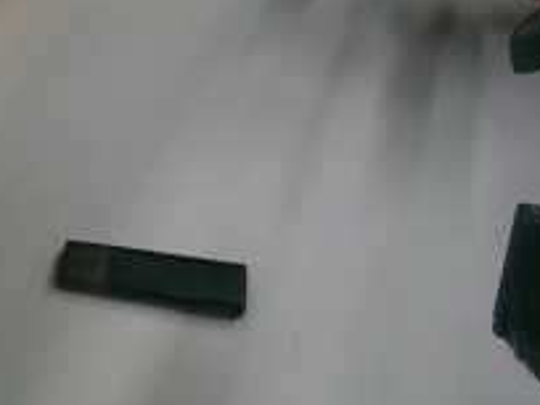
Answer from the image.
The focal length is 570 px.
(1) How much is the distance from the spot at x=35, y=25 to the spot at x=27, y=273 in cm?
Solution: 13.5 centimetres
(2) Compute the depth of the spot at x=416, y=27 in camera coordinates. Report lengths in cm.
Solution: 33.2 centimetres
(3) Guess how far the spot at x=329, y=99 is from the lens. Report lengths in cm.
Solution: 27.4 centimetres
(4) Does the spot at x=300, y=11 lie beyond 10 centimetres of the camera? Return a boolean.
Solution: true
